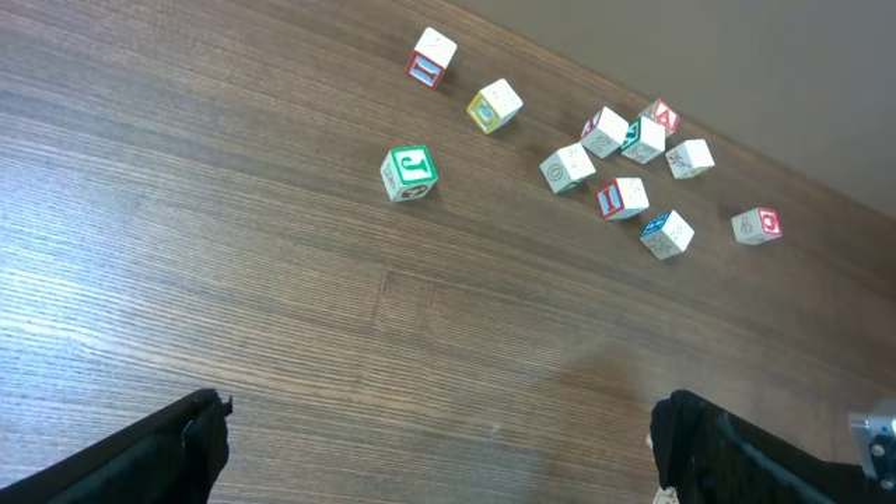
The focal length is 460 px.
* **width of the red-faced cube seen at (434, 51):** 2.8 cm
